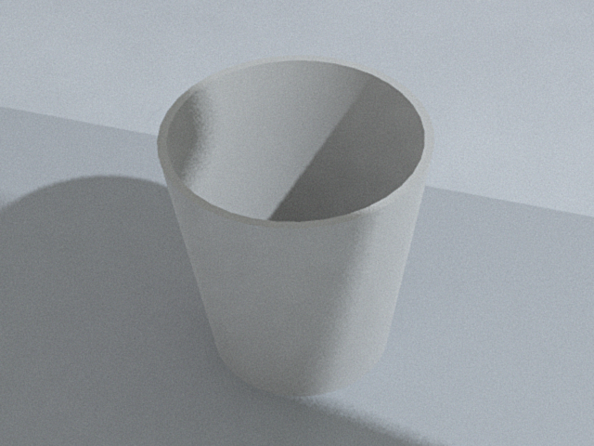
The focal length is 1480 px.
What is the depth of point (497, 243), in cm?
55.5
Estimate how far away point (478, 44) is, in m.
0.652
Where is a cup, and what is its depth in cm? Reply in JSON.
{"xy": [297, 168], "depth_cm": 51.8}
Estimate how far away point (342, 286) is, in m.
0.458
